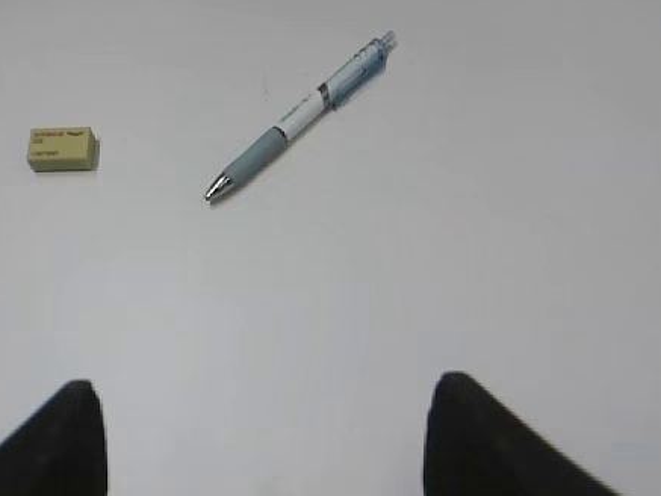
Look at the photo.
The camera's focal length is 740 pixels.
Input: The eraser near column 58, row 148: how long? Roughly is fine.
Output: 3 cm.
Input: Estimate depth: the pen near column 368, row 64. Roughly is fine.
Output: 40 cm.
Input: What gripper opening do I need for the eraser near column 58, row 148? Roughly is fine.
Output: 2 cm.
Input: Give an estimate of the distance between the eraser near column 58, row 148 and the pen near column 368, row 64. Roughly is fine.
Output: 17 cm.
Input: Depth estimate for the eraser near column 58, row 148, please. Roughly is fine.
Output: 39 cm.
